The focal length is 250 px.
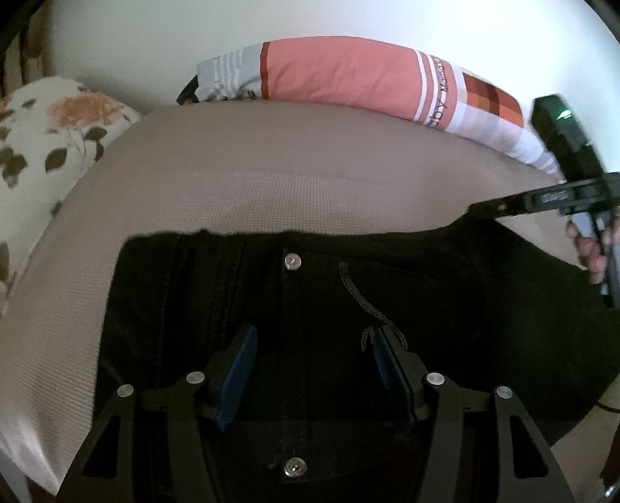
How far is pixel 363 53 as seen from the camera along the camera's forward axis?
34.4 cm

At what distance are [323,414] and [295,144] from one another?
0.289m

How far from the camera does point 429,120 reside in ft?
1.327

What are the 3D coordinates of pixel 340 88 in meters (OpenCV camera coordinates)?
(0.055, -0.299, 0.384)

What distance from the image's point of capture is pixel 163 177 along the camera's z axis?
0.781ft

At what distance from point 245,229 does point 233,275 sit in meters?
0.068

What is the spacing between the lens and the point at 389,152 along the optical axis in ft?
1.023

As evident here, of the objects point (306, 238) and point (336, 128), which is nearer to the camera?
point (306, 238)

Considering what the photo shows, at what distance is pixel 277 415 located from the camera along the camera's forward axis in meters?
0.099

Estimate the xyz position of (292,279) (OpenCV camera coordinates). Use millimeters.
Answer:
(-10, 16, 141)

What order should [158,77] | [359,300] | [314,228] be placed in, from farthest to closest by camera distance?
[158,77] > [314,228] > [359,300]

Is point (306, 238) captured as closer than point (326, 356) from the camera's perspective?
No

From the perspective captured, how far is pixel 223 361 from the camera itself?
0.084m

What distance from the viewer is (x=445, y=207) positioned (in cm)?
24.8

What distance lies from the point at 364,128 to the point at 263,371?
14.57 inches

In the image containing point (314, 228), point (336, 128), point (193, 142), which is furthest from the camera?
point (336, 128)

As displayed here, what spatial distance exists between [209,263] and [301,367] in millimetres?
80

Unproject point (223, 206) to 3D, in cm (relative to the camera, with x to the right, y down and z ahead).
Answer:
(-7.7, -4.0, 21.2)

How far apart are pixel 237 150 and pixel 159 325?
0.232 metres

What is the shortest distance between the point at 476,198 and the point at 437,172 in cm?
6.5

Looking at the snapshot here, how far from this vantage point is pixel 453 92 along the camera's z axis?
34.6cm

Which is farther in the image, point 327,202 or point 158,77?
point 158,77

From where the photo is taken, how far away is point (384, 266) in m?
0.156
